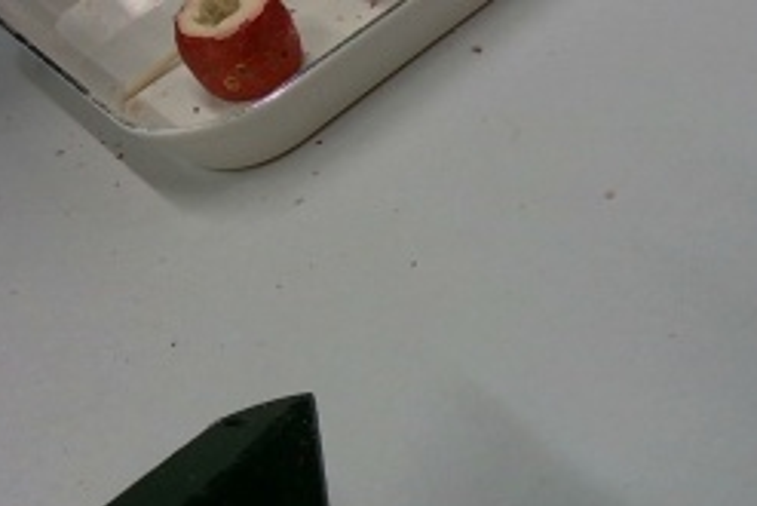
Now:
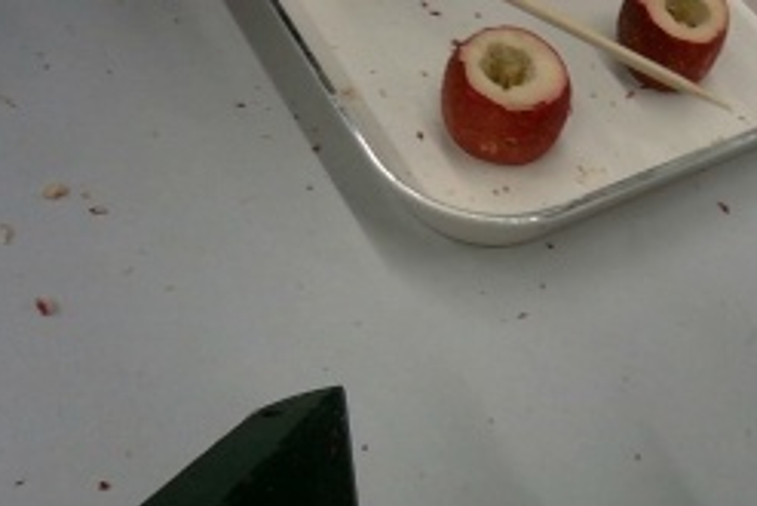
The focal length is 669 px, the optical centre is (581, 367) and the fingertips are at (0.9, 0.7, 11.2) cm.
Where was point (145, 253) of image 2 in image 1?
out of view
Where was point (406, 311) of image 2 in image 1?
[201, 236]
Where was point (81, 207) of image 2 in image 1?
out of view
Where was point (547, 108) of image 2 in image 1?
[253, 25]
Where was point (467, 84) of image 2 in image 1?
[182, 34]
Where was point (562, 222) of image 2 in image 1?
[316, 113]
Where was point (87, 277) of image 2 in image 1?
out of view
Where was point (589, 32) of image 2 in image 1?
out of view
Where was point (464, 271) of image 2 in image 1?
[246, 189]
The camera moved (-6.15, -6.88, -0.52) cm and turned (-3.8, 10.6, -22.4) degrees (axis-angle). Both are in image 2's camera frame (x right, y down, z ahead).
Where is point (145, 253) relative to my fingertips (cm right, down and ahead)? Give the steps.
Same point in image 1: out of view, so can't triangulate
Depth by eye: about 14.0 cm
Right of the camera = (x - centre x) * depth / focal length = (145 - 581) * 14.0 / 669 = -9.1 cm
Down from the camera = (y - centre y) * depth / focal length = (253 - 367) * 14.0 / 669 = -2.4 cm
From the fingertips = (right, down, depth) - fingertips = (-9.1, -2.4, 14.0) - (0.9, 0.7, 11.2) = (-10.0, -3.1, 2.8) cm
Would closing now pinch that exact spot? no
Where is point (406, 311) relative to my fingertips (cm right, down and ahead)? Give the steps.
Same point in image 1: (201, 236)
Lens distortion: small
Without the rotation = (201, 236) rotated by (3.8, -10.6, 22.4) degrees = (112, -13)
Parallax in y = -13 - 311 = -324 px
Pixels from centre = -13 - 367 = -380 px
Depth = (focal length * move down - pixels from centre * move ahead) / parallax = (669 * (-6.88) - (-380) * (-0.52)) / (-324) = (-4602.72 - 197.6) / (-324) = -4800.32 / (-324) = 14.8 cm
Right of the camera = (x - centre x) * depth / focal length = (406 - 581) * 14.8 / 669 = -3.9 cm
Down from the camera = (y - centre y) * depth / focal length = (311 - 367) * 14.8 / 669 = -1.2 cm
From the fingertips = (right, down, depth) - fingertips = (-3.9, -1.2, 14.8) - (0.9, 0.7, 11.2) = (-4.8, -1.9, 3.6) cm
Would closing now pinch that exact spot? no
